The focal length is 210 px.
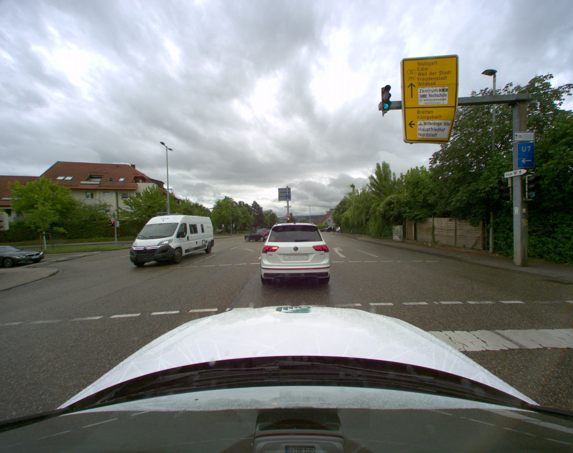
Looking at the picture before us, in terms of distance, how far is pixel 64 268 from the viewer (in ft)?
39.1

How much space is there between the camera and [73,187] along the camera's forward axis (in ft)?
117

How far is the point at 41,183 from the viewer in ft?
103

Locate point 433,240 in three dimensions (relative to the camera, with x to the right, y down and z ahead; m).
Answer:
(10.05, 1.05, 15.08)

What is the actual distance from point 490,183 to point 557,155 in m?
2.49

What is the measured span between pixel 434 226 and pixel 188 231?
15.9 metres

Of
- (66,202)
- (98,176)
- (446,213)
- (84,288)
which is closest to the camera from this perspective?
(84,288)

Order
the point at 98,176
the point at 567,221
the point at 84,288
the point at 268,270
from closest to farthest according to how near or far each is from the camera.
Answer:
the point at 268,270
the point at 84,288
the point at 567,221
the point at 98,176

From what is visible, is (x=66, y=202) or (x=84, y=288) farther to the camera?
(x=66, y=202)

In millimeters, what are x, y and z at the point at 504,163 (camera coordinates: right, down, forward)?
(8586, -2444, 8612)

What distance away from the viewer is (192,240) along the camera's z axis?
39.7 ft

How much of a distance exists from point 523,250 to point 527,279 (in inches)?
172

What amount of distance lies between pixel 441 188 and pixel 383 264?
8289mm

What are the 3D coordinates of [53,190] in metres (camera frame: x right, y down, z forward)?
(-35.35, -5.13, 31.94)

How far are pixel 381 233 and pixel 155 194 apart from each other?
113 feet

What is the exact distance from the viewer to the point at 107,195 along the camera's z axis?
123ft

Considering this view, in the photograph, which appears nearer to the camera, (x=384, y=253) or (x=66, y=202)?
(x=384, y=253)

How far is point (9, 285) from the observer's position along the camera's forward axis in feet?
24.0

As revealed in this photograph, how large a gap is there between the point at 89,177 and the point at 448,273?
5344 cm

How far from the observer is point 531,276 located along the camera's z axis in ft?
21.2

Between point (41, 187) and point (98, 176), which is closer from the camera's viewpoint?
point (41, 187)

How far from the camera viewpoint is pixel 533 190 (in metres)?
7.59

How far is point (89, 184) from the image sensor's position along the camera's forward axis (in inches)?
1452
